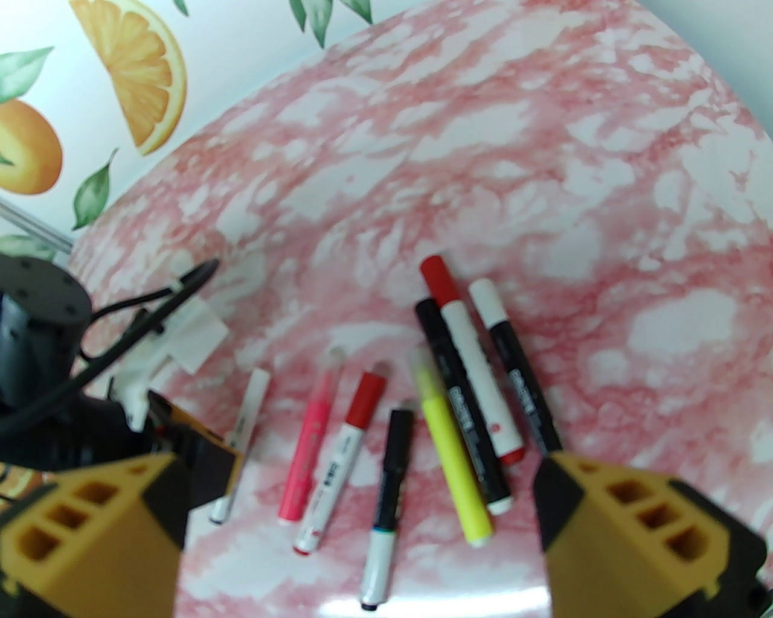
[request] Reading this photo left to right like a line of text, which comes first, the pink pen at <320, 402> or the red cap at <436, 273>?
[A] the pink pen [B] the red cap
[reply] A
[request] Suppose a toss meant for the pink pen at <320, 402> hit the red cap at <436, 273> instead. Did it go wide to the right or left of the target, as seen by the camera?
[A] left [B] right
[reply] B
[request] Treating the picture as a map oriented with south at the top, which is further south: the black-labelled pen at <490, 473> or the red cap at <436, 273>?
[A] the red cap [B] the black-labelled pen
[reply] A
